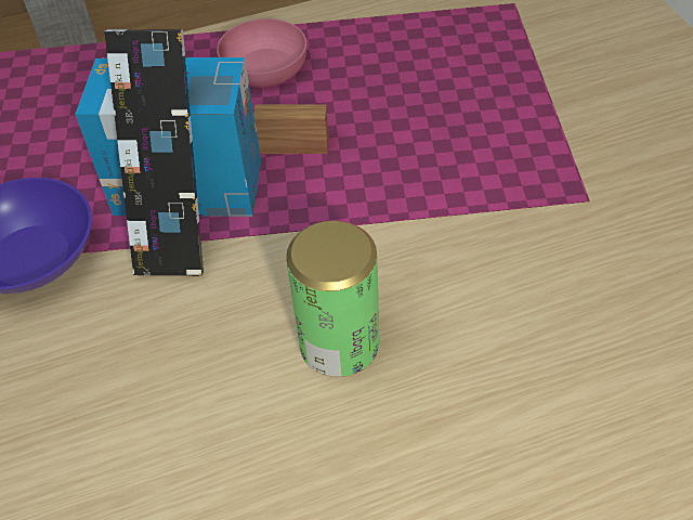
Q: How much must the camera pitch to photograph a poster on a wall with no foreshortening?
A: Approximately 50°.
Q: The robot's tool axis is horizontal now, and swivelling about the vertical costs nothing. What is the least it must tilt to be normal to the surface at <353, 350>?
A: Approximately 0°.
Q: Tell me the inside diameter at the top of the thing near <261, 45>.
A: Approximately 93 mm.
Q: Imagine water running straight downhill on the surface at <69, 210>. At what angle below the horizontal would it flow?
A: Approximately 50°.
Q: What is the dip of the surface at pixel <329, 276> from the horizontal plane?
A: Approximately 1°.
